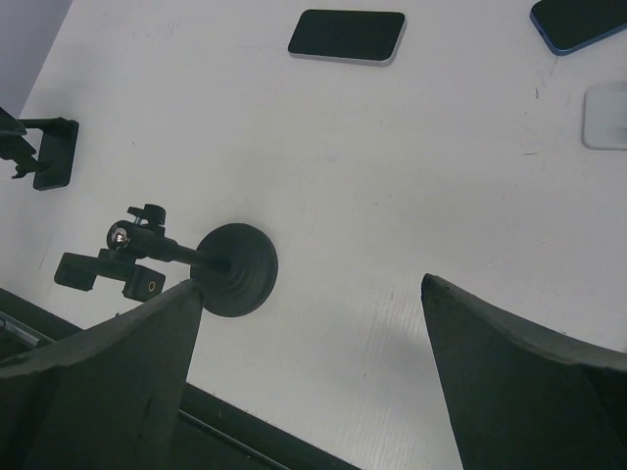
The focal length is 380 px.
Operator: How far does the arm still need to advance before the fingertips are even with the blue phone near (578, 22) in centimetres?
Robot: 33.8cm
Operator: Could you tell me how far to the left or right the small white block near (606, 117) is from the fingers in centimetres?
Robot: right 27.9cm
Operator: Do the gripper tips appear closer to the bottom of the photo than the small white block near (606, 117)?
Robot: yes
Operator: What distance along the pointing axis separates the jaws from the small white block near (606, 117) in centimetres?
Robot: 23.8cm
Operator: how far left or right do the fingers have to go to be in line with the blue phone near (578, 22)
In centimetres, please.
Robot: right 27.1cm
